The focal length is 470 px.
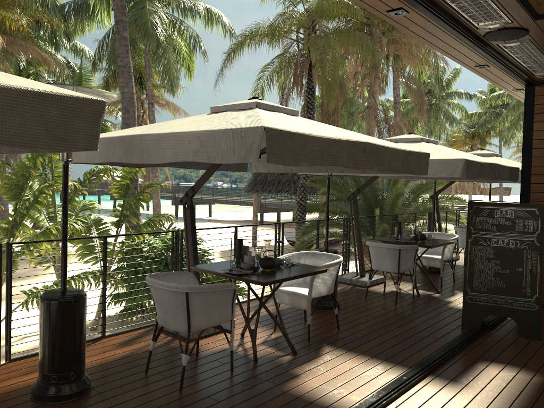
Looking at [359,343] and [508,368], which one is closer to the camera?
[508,368]

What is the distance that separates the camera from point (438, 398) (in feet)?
11.4

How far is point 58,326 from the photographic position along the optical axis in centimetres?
322

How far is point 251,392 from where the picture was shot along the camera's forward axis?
136 inches

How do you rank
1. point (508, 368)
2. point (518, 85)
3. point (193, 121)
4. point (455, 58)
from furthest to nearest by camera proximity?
point (518, 85) > point (455, 58) > point (508, 368) > point (193, 121)

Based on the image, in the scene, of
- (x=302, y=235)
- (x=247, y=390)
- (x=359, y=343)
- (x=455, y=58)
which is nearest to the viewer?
(x=247, y=390)

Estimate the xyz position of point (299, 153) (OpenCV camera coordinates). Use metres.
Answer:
(0.17, -0.26, 2.96)

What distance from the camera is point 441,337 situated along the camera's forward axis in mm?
4872

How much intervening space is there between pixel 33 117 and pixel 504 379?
3905 mm

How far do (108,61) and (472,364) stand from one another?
22587mm

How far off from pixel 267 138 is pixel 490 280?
144 inches

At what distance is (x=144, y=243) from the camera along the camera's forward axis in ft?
38.9

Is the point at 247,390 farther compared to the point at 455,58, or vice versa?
the point at 455,58

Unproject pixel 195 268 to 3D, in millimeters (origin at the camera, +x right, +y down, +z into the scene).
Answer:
(-698, 673, 4310)

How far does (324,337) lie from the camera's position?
4.75 meters

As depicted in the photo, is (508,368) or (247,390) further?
(508,368)

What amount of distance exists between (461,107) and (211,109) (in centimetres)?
5019

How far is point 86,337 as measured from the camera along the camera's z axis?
9.83 meters

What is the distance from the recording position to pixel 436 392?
11.7 ft

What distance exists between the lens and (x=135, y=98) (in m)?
11.5

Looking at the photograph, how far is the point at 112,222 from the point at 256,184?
1467cm

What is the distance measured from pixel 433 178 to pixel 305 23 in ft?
26.0

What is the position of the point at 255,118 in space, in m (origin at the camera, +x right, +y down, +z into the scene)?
(-0.11, -0.51, 3.17)
